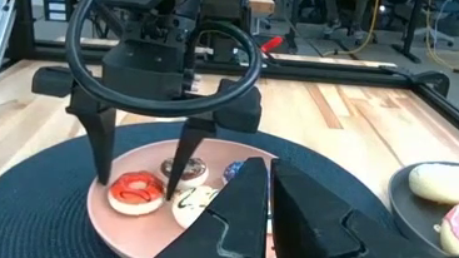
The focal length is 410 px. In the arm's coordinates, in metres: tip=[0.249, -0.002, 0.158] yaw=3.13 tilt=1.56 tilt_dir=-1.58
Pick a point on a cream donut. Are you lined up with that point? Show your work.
Cream donut: at (453, 184)
Where the gripper would land if lowered vertically: below the image
Error right in the image ≈ 0.200 m
Error up in the image ≈ 0.238 m
Image right, in the arm's axes = (cos(yaw), sin(yaw)) = (cos(3.13), sin(3.13)) = (-1.000, 0.012)
Image up, in the arm's axes = (-sin(yaw), cos(yaw)) = (-0.012, -1.000)
Move = error right × image right + error up × image up = 0.200 × (-1.000, 0.012) + 0.238 × (-0.012, -1.000) = (-0.203, -0.236) m
Target = tip + move = (0.249, -0.002) + (-0.203, -0.236) = (0.046, -0.238) m
Distance to move = √((-0.203)² + (-0.236)²) = 0.311 m
Lined up (within 0.02 m)? 0.311 ≥ 0.02, so no
